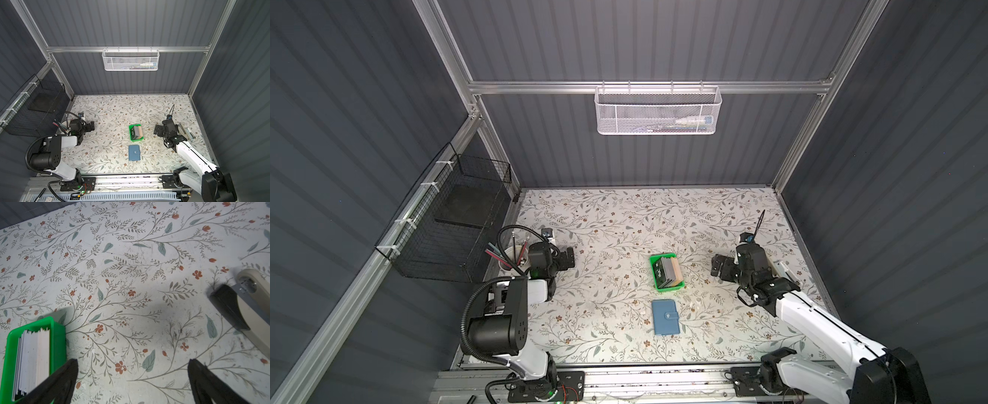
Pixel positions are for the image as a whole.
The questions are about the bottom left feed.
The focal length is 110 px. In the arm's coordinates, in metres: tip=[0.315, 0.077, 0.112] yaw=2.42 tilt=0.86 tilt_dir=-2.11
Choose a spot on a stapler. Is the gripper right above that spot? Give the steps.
Stapler: pixel (257, 310)
Where the gripper would land: (145, 356)
Error right in the image: about 0.157 m
Error up in the image: about 0.055 m
Image right, in the arm's axes = (cos(yaw), sin(yaw)) = (cos(2.42), sin(2.42)) = (-0.751, 0.661)
Image up, in the arm's axes = (-sin(yaw), cos(yaw)) = (-0.661, -0.751)
Move = error right * image right + error up * image up = 0.157 * (-0.751, 0.661) + 0.055 * (-0.661, -0.751) = (-0.154, 0.062) m
Goal = tip + move = (0.315, 0.077) + (-0.154, 0.062) = (0.161, 0.139) m
Length of the move = sqrt((-0.154)^2 + 0.062^2) = 0.166 m
Lined up (within 0.02 m)? 0.166 >= 0.02, so no
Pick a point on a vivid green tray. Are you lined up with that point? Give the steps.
Vivid green tray: pixel (57, 335)
Where the gripper would land: (145, 356)
Error right in the image: about -0.153 m
Error up in the image: about 0.035 m
Image right, in the arm's axes = (cos(yaw), sin(yaw)) = (cos(2.42), sin(2.42)) = (-0.751, 0.661)
Image up, in the arm's axes = (-sin(yaw), cos(yaw)) = (-0.661, -0.751)
Move = error right * image right + error up * image up = -0.153 * (-0.751, 0.661) + 0.035 * (-0.661, -0.751) = (0.092, -0.127) m
Goal = tip + move = (0.315, 0.077) + (0.092, -0.127) = (0.407, -0.050) m
Length of the move = sqrt(0.092^2 + (-0.127)^2) = 0.157 m
Lined up (within 0.02 m)? 0.157 >= 0.02, so no
